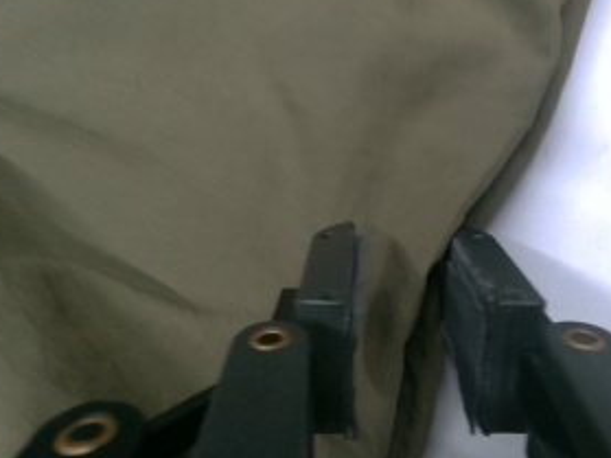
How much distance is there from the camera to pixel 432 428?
104 millimetres

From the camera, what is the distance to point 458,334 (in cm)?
8.5

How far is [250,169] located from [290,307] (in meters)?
0.069

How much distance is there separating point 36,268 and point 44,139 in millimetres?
45

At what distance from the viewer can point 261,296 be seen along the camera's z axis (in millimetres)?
129

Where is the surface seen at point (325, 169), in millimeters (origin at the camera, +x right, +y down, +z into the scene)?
(6, -16, 133)

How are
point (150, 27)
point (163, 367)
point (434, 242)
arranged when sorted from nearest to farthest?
point (434, 242), point (163, 367), point (150, 27)

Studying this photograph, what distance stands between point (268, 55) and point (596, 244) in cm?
11.4

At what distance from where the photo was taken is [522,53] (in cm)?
11.5

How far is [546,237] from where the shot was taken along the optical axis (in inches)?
4.43

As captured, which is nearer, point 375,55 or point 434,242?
point 434,242

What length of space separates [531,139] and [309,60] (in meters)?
0.070

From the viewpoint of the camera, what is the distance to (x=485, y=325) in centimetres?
7.2

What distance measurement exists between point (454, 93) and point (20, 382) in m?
0.143

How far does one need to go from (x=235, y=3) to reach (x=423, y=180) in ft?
0.325

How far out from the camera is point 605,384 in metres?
0.054

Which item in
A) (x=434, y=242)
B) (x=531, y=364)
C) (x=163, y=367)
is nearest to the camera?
(x=531, y=364)

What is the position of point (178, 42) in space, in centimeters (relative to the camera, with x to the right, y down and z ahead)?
(-4.3, -6.4, 16.9)

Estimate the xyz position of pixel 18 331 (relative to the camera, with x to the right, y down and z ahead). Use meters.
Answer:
(-0.084, 0.031, 0.151)

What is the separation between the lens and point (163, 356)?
132 millimetres

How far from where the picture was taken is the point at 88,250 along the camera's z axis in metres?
0.156

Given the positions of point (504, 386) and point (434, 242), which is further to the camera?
point (434, 242)
